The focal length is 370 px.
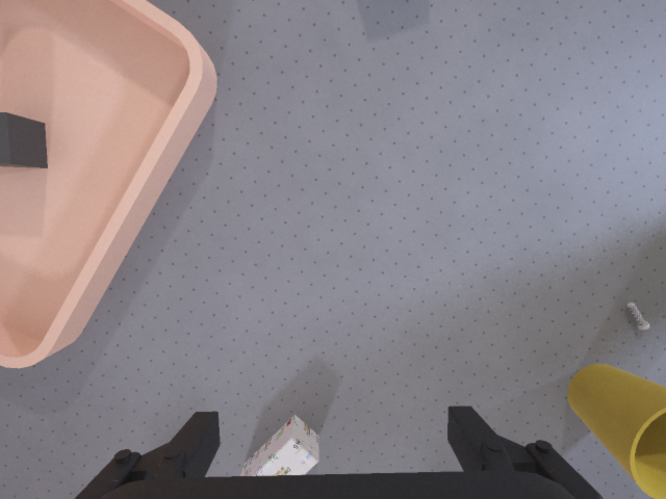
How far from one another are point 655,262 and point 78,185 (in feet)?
1.49

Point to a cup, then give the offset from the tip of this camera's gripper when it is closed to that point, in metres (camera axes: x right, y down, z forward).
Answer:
(624, 419), offset (0.194, 0.045, 0.102)

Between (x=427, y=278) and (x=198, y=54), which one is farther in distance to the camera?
(x=427, y=278)

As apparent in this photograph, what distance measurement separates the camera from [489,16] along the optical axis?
0.878 feet

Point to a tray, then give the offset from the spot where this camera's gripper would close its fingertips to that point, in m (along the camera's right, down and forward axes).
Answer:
(93, 153), offset (-0.177, -0.139, 0.129)

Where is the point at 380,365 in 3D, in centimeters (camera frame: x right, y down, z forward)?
(3.9, 9.6, 30.1)

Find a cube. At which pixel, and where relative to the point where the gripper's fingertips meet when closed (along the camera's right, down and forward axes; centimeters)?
(22, 141), offset (-21.0, -14.1, 10.6)

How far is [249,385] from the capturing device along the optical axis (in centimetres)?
30.0

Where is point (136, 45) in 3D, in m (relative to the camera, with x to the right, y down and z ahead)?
(-0.140, -0.146, 0.261)

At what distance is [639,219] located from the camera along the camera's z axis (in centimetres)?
29.1

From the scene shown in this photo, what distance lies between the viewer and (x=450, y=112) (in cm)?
27.6

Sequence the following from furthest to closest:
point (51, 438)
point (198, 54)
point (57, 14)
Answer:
1. point (51, 438)
2. point (57, 14)
3. point (198, 54)

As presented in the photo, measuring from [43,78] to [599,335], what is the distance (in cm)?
47.2

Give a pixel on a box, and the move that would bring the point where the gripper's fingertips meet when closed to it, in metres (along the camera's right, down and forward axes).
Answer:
(285, 451), offset (-0.036, 0.084, 0.133)

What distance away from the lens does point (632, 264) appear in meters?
0.29

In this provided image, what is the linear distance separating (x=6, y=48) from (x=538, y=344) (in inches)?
18.11

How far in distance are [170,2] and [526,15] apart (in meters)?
0.26

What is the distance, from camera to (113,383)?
297 mm

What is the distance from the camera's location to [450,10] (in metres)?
0.27

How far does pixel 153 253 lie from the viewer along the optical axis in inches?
11.18

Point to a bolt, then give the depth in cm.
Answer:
(638, 317), 29.6 cm

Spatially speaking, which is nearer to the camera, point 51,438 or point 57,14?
point 57,14
